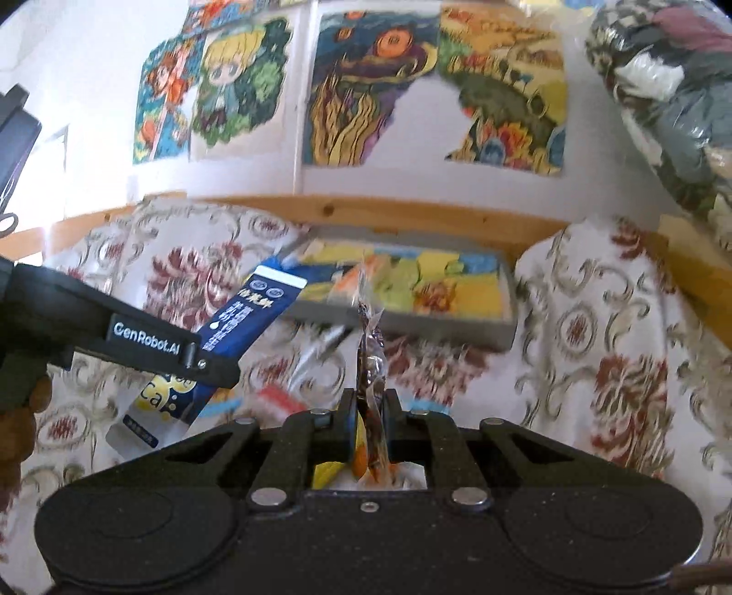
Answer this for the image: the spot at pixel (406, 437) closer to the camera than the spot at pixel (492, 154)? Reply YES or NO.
YES

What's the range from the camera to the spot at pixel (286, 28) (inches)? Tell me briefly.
Somewhere near 21.4 inches.

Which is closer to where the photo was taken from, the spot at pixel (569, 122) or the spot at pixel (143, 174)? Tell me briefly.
I'd say the spot at pixel (569, 122).

